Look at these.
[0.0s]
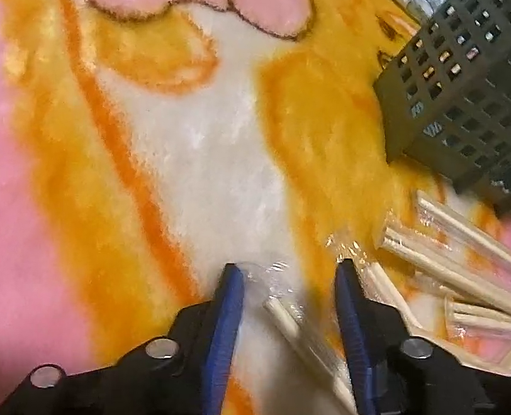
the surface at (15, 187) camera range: 0.101 m.
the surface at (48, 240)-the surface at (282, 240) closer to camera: The surface at (48, 240).
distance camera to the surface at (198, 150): 0.139 m.
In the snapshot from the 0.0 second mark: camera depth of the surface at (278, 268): 0.132 m.
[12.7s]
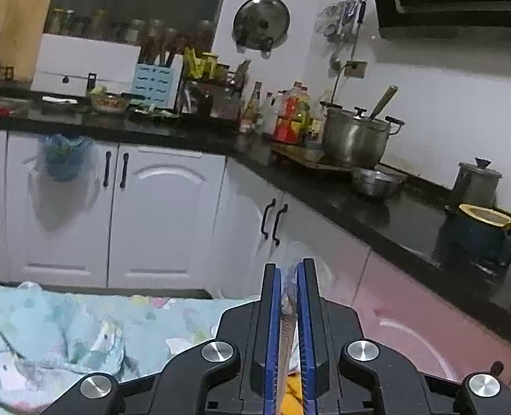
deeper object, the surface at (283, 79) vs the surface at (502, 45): The surface at (283, 79).
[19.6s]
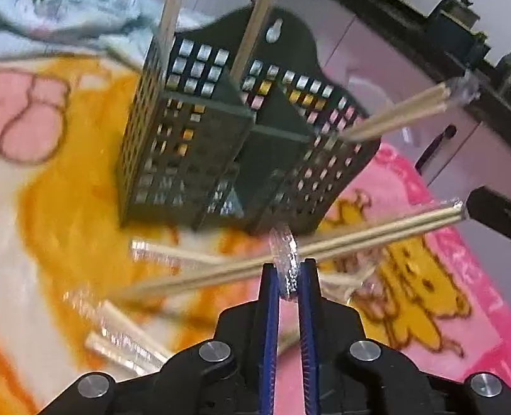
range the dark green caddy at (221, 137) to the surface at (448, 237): 0.379 m.
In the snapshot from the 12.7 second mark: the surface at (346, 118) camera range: 1.186 m.
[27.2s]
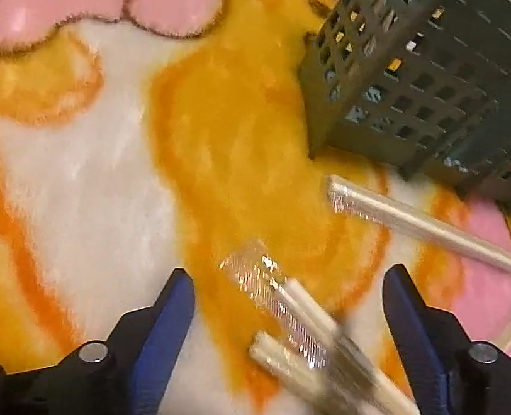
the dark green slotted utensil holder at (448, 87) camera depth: 0.144 m.
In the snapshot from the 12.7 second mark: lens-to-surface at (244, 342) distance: 0.085 m.
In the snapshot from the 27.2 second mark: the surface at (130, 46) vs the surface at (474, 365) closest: The surface at (474, 365).
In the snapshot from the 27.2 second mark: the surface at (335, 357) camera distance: 0.127 m.
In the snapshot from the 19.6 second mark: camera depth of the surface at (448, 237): 0.478 m.
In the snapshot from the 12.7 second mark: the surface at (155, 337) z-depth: 0.500 m.
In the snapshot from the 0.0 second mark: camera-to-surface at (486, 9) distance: 0.142 m.
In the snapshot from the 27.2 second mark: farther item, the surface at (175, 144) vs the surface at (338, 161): The surface at (338, 161).
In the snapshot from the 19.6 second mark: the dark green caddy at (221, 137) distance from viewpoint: 0.239 m.
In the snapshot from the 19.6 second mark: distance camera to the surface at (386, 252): 0.388 m.
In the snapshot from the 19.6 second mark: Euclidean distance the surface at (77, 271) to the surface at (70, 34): 0.297 m.
